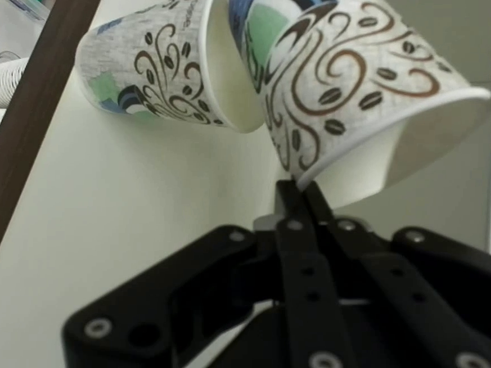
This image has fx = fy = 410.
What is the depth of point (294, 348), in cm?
7.2
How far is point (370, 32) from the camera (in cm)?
14.3
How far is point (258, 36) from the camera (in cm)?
16.8
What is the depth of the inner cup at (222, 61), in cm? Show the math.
Actual size ~ 6.9 cm
Endpoints: (207, 3), (241, 132)
Apparent size = sqrt((241 - 207)**2 + (132 - 3)**2) = 133 px
Distance = focal length * actual size / apparent size = 410 * 6.9 / 133 = 21.3 cm
